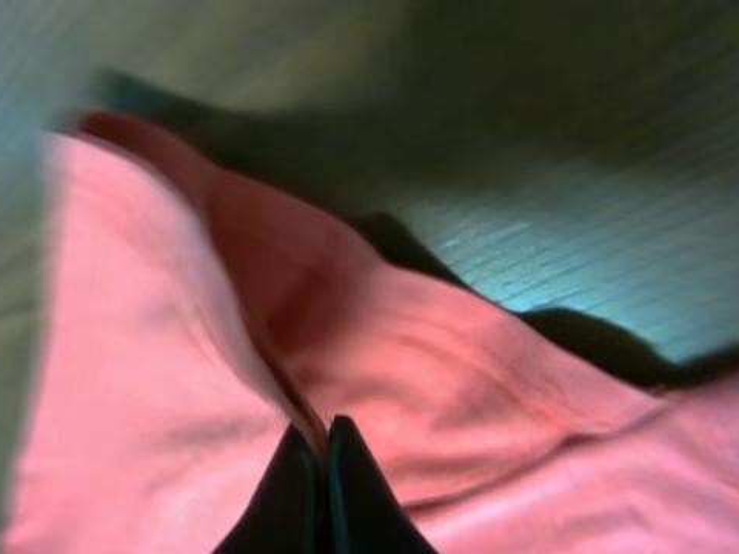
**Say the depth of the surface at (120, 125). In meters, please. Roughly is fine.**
0.17 meters

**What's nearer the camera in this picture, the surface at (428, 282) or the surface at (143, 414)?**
The surface at (428, 282)

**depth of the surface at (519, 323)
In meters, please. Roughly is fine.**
0.15 meters

